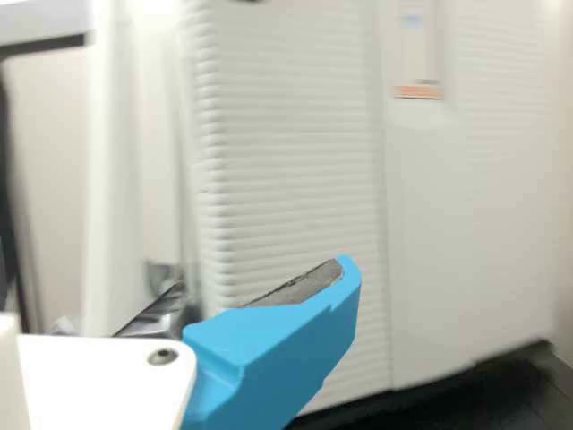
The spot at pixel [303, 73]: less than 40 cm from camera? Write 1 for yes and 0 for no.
1
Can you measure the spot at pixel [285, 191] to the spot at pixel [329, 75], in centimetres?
7.9 cm
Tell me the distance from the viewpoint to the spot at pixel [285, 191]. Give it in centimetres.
24.4 cm
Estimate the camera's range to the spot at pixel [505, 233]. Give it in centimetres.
33.2 cm
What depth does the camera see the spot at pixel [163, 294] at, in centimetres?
33.8 cm
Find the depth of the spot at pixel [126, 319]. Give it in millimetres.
277 mm
